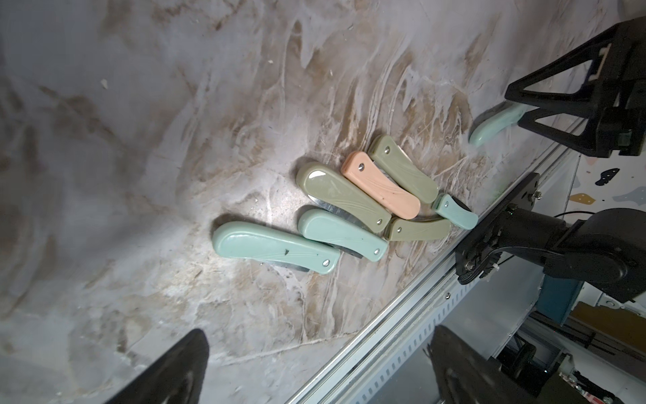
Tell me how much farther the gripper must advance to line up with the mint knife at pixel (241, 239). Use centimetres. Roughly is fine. 5 cm.
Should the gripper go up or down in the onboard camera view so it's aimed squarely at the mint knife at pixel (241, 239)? Up.
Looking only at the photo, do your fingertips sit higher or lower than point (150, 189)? Lower.
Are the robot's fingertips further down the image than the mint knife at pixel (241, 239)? Yes.
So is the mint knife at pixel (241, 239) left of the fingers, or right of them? Left.
